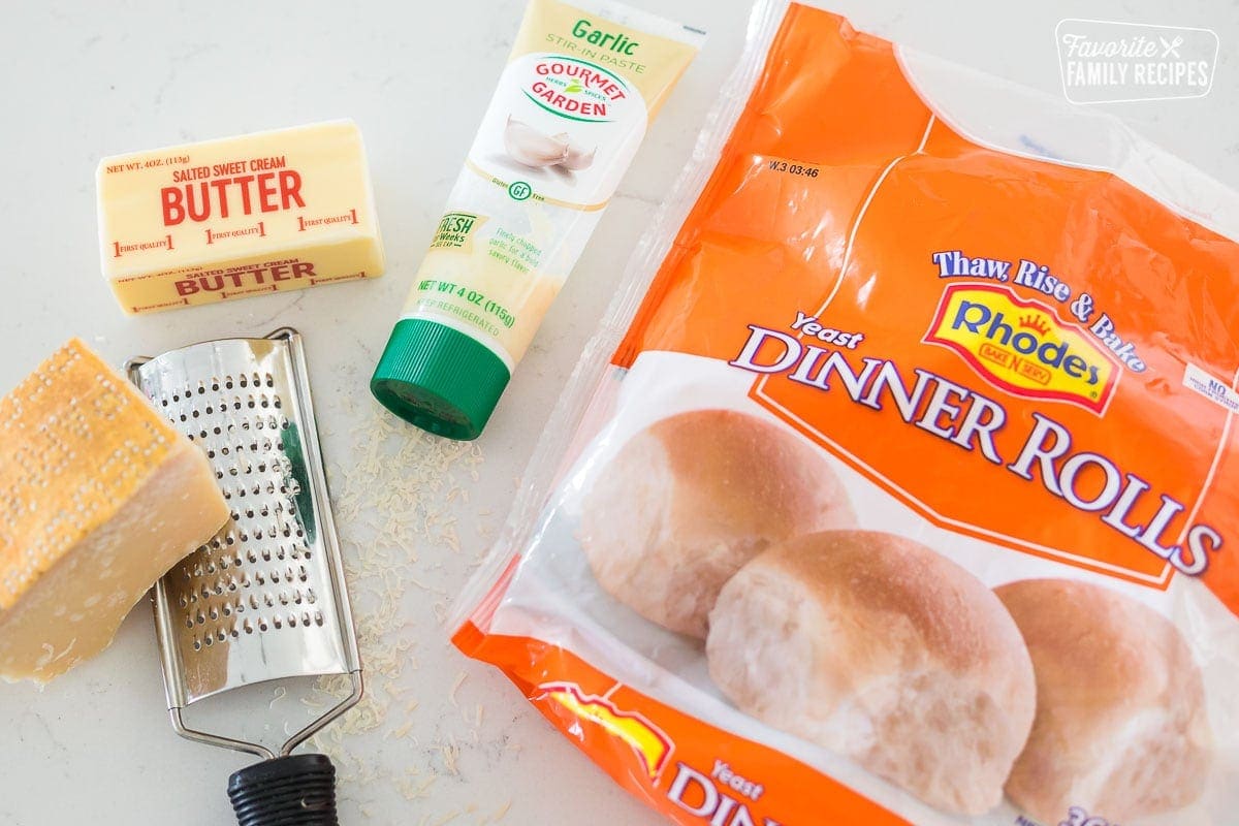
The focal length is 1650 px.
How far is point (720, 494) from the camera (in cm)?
45.0
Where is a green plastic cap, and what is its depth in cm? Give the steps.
Location: (439, 379)
Edges: (383, 352), (495, 404)
Apparent size = √((495 − 383)² + (404 − 352)²) = 123 px
Actual size ≈ 3.6 cm
Distance from the camera = focal length × actual size / apparent size = 1650 × 3.6 / 123 = 48.3 cm
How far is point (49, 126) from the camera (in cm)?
53.5
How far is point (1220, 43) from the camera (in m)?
0.557
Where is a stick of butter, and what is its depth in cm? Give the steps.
Location: (237, 217)
Edges: (99, 240), (372, 197)
Apparent size = √((372 − 99)² + (240 − 197)²) = 276 px
Actual size ≈ 8.2 cm
Distance from the camera = focal length × actual size / apparent size = 1650 × 8.2 / 276 = 49.0 cm
